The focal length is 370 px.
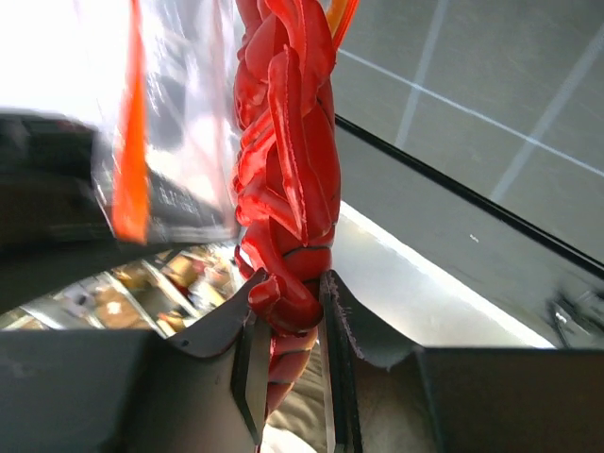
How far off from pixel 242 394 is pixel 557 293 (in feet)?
1.284

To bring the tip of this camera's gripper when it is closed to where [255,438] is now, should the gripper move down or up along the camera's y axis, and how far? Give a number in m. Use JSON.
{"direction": "down", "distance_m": 0.028}

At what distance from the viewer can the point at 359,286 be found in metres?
0.600

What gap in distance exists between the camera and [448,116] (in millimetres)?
331

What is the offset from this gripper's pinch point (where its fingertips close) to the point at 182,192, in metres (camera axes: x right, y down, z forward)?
(-0.050, -0.032, 0.012)

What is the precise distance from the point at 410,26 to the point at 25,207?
309 mm

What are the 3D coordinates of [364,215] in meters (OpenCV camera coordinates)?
(0.081, -0.014, 0.489)

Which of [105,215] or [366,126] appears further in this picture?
[366,126]

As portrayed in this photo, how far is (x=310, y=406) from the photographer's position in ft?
3.461

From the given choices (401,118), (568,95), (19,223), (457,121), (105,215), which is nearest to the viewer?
(19,223)

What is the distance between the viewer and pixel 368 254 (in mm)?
530

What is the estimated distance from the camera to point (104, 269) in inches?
5.56

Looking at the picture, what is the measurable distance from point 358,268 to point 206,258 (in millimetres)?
3560

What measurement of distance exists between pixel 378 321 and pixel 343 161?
1.277 ft

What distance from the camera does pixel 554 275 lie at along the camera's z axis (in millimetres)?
343

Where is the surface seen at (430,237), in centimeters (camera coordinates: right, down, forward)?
(14.7, 1.3, 42.7)

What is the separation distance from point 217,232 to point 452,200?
28.5cm

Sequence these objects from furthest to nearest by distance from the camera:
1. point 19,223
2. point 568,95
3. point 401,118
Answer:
1. point 401,118
2. point 568,95
3. point 19,223

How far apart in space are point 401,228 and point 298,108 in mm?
360

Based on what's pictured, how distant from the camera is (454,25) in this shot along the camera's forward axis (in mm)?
285

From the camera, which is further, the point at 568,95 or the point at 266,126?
the point at 568,95

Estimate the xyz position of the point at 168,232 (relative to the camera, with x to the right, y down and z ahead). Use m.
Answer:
(-0.057, 0.003, 0.157)

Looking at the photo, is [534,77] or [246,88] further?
[534,77]

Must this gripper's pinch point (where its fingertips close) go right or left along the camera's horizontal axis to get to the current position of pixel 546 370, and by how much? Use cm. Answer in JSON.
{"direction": "right", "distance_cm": 2.4}

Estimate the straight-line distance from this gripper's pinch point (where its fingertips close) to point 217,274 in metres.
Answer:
3.727

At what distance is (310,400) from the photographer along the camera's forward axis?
1069 millimetres

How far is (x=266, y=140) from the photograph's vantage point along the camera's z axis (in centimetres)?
13.2
